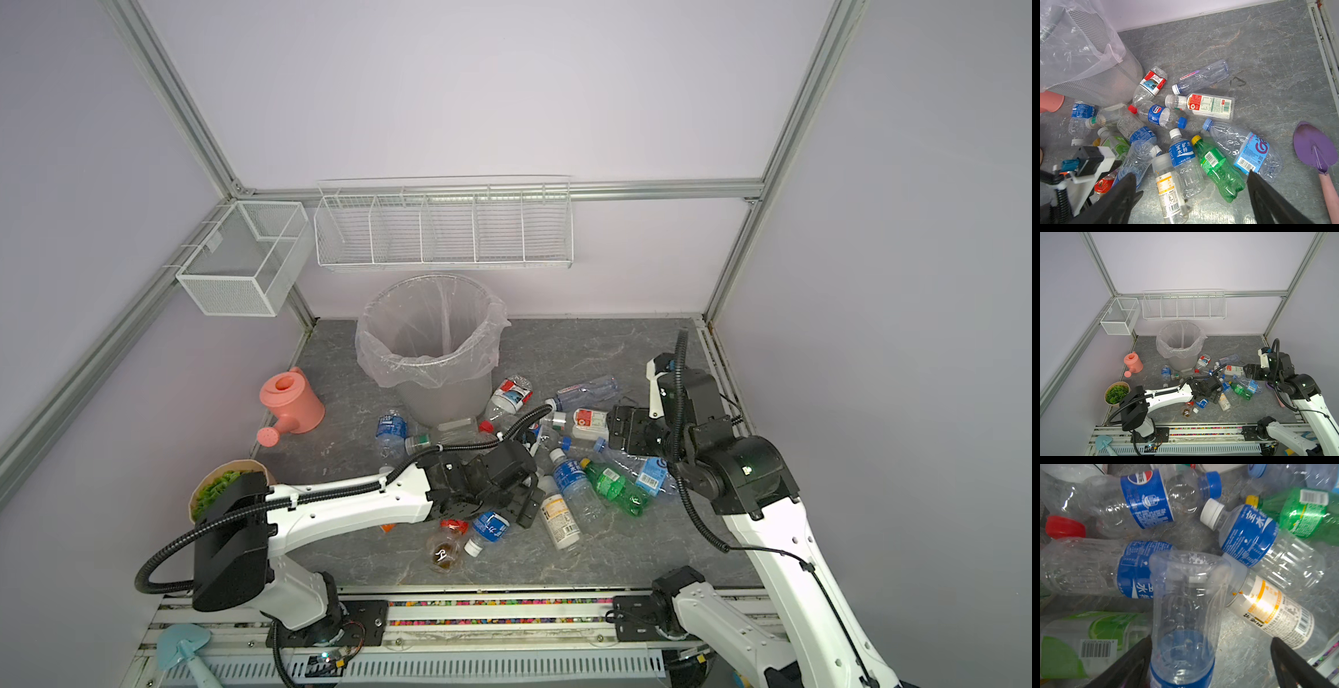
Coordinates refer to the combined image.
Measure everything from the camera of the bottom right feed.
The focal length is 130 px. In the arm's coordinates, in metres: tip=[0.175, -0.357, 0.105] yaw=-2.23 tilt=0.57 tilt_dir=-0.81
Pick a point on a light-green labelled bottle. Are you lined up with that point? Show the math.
Light-green labelled bottle: pixel (1074, 646)
Going straight down, the gripper lands at: (1205, 639)
Error right in the picture: about -0.124 m
Error up in the picture: about -0.011 m
Picture right, in the arm's axes = (cos(yaw), sin(yaw)) = (cos(-2.23), sin(-2.23)) = (-0.612, -0.790)
Picture up, in the arm's axes = (-sin(yaw), cos(yaw)) = (0.790, -0.612)
Move = error right * picture right + error up * picture up = -0.124 * (-0.612, -0.790) + (-0.011) * (0.790, -0.612) = (0.067, 0.105) m
New position = tip + move = (0.175, -0.357) + (0.067, 0.105) = (0.242, -0.252) m
Distance to move = sqrt(0.067^2 + 0.105^2) = 0.125 m
Lined up (within 0.02 m)? 0.125 >= 0.02, so no
